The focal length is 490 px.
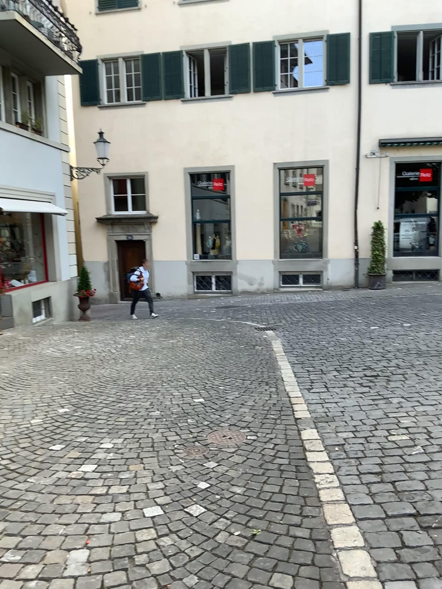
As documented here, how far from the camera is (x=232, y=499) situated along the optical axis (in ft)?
9.14

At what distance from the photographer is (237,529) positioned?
2.48 meters

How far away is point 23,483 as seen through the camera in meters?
3.04

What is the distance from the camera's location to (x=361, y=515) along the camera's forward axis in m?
2.56

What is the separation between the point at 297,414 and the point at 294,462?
3.14ft

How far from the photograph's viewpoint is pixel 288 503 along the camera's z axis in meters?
2.73

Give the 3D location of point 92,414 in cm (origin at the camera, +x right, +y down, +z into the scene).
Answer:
(-115, 107, 432)

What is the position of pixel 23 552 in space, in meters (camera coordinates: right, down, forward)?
(-0.94, 1.22, 2.31)

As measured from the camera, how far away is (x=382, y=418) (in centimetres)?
396

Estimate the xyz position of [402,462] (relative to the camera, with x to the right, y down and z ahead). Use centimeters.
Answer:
(117, 110, 316)

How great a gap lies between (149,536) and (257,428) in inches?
64.4

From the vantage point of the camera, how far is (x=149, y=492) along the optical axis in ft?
9.41

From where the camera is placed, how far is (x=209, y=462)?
328 cm

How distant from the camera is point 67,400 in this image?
474cm
